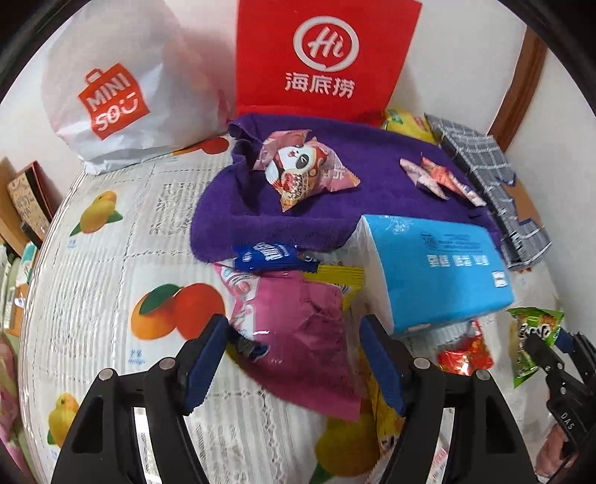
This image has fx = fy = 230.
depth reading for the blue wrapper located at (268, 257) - 13.7 centimetres
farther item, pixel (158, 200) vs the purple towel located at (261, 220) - pixel (158, 200)
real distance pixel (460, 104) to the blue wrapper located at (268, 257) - 61.7 centimetres
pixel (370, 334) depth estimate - 9.7 centimetres
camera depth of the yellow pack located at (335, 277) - 15.1 centimetres
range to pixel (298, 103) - 26.9 centimetres
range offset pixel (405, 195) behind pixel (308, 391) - 15.1 centimetres
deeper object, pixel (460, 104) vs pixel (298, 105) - pixel (460, 104)
